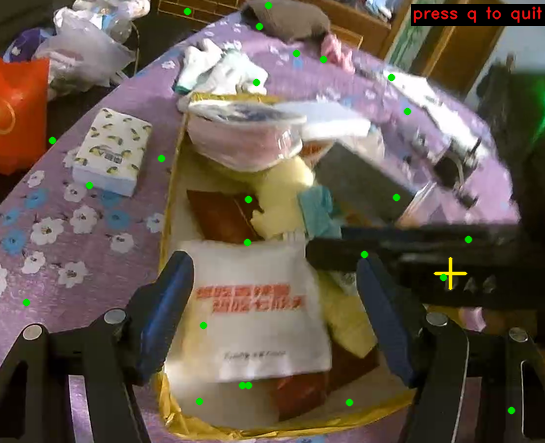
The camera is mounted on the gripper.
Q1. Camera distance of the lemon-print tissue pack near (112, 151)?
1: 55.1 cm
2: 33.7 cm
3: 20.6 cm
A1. 3: 20.6 cm

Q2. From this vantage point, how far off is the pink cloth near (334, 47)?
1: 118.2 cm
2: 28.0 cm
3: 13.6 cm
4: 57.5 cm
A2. 4: 57.5 cm

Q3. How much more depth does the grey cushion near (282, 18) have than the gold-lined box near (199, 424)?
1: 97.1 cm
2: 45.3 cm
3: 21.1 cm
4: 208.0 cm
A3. 2: 45.3 cm

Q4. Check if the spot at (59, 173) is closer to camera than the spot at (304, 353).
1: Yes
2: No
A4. 2: No

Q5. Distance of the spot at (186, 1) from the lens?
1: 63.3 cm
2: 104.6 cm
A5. 2: 104.6 cm

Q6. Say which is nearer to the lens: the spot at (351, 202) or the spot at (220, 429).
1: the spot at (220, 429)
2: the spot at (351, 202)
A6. 1: the spot at (220, 429)

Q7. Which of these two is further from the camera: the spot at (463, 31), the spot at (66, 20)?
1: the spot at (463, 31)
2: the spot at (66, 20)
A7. 1: the spot at (463, 31)

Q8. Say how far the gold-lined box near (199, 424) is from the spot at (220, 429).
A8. 0.9 cm

